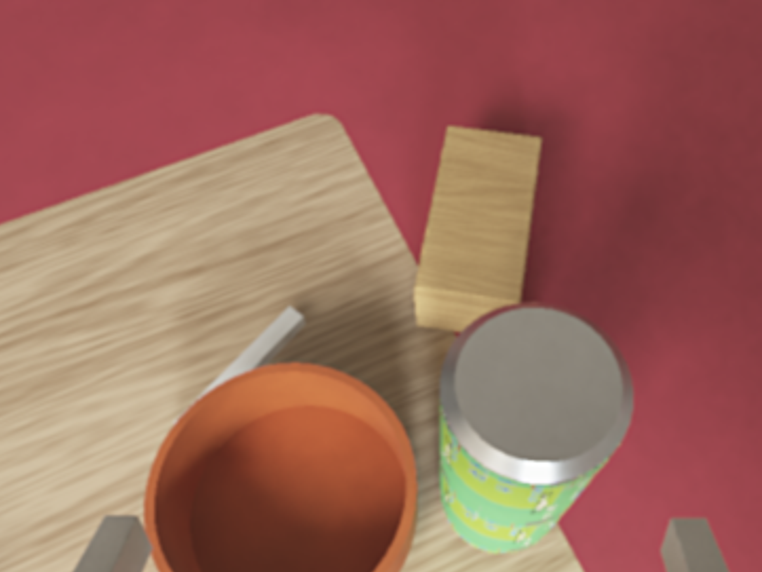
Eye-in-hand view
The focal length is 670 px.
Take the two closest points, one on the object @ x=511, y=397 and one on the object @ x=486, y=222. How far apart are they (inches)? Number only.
2.0
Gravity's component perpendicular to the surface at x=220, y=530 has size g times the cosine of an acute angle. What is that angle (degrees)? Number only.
0
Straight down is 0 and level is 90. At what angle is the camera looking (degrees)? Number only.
31
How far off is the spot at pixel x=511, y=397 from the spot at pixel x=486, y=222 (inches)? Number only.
6.2
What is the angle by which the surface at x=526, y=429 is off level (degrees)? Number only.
0
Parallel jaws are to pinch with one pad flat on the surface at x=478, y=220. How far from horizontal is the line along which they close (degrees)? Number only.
90
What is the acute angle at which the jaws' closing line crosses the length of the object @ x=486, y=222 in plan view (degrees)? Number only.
81
